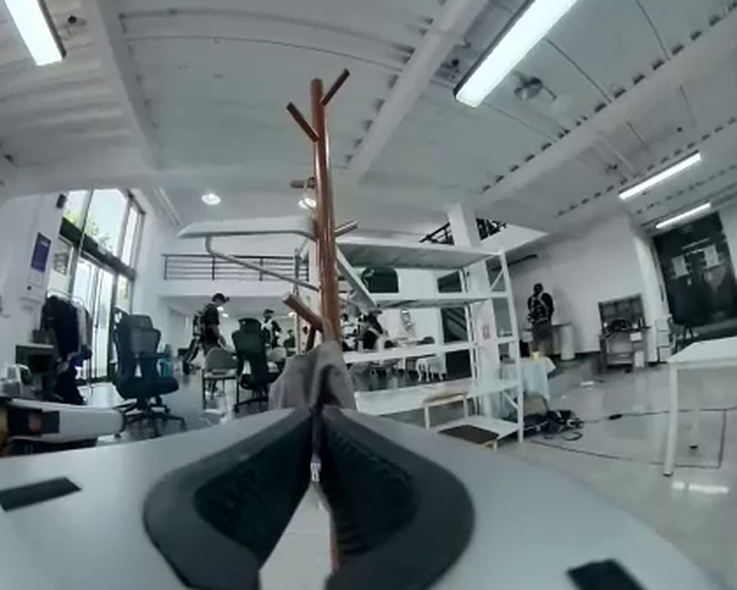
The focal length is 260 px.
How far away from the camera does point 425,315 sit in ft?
17.866

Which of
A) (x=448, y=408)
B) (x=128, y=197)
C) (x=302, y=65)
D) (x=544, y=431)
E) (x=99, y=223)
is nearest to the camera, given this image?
(x=302, y=65)

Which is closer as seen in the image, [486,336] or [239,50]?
[239,50]

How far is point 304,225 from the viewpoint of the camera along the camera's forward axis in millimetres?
449

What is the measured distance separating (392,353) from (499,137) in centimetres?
240.4

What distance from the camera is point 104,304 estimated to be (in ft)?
13.027

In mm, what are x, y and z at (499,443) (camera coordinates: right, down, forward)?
(1346, 1480, 2436)

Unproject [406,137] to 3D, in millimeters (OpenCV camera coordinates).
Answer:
(406, -1515, 2364)

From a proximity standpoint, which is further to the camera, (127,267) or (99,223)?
(127,267)

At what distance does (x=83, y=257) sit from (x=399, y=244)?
18.101ft

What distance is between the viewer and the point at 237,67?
1332 mm

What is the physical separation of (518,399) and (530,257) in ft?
14.397

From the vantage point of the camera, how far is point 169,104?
1435mm

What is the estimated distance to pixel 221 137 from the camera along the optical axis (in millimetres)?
1953

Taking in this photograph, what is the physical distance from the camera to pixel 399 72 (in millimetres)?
1621

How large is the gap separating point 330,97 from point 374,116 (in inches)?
74.00

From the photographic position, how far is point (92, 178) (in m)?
1.547

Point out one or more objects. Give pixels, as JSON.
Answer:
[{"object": "cap", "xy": [318, 369]}]
